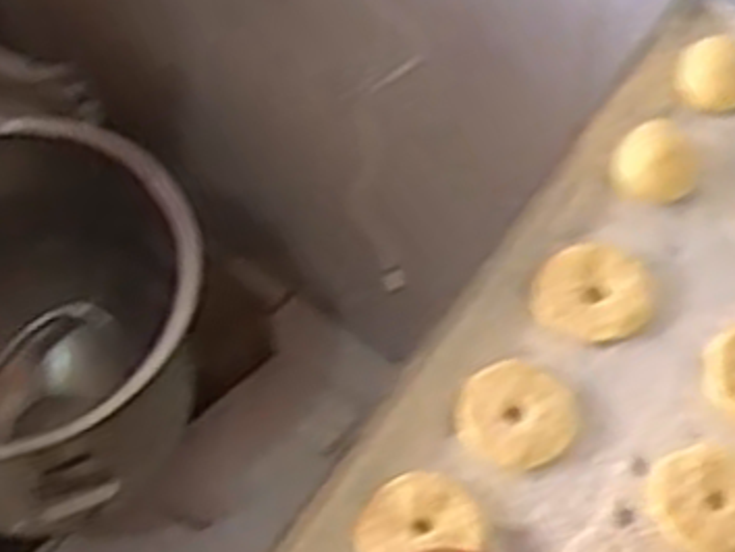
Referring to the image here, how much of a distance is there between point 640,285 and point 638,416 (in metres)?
0.08

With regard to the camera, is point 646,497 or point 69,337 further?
point 69,337

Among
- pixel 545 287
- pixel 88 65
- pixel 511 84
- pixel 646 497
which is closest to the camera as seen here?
pixel 646 497

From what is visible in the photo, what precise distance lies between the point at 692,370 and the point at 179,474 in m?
0.89

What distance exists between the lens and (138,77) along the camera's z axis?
54.32 inches

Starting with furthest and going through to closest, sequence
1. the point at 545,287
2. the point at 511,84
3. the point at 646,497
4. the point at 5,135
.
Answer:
the point at 5,135, the point at 511,84, the point at 545,287, the point at 646,497

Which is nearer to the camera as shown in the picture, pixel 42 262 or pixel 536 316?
pixel 536 316

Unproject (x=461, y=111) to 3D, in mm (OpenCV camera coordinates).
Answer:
(74, -130, 1092)

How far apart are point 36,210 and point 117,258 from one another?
9.3cm

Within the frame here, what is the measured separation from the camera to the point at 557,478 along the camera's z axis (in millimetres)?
689

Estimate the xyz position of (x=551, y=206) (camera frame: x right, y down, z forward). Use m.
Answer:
(0.105, -0.040, 0.789)

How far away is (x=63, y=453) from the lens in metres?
1.13

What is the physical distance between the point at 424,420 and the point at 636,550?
4.87 inches

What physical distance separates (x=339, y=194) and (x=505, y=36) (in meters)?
0.21

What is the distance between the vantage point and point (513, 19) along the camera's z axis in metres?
1.02

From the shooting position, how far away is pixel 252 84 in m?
1.32

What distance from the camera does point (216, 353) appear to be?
60.11 inches

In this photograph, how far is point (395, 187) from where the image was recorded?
1.14m

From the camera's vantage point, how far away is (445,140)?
3.638 ft

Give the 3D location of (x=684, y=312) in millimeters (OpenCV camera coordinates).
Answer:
(169, 20, 740)

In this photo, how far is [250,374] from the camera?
1540 mm

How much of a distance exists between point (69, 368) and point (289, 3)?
43.8cm

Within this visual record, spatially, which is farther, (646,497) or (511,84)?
(511,84)
